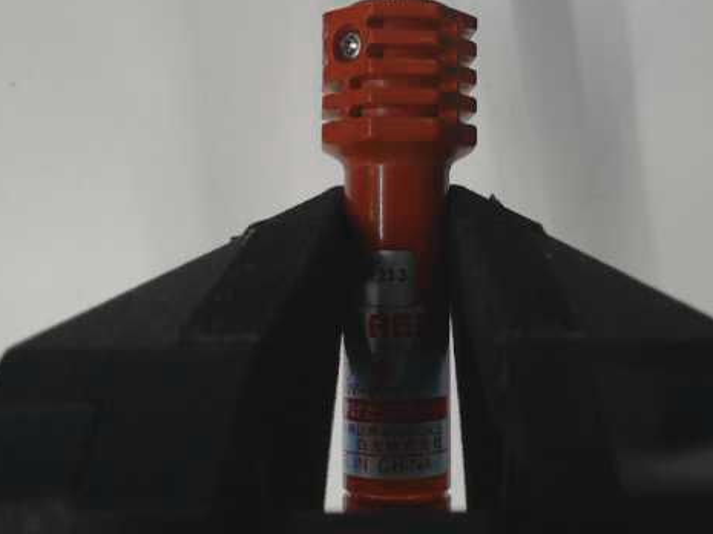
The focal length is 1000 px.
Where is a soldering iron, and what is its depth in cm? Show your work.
Pixel: (396, 306)
Edges: (330, 154), (463, 154)
Apparent size = 463 - 330 = 133 px
Physical size ≈ 2.0 cm
Depth = focal length · physical size / apparent size = 1000 · 2.0 / 133 = 15.0 cm
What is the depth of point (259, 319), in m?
0.089
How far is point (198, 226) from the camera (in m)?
0.211
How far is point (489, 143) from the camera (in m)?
0.212
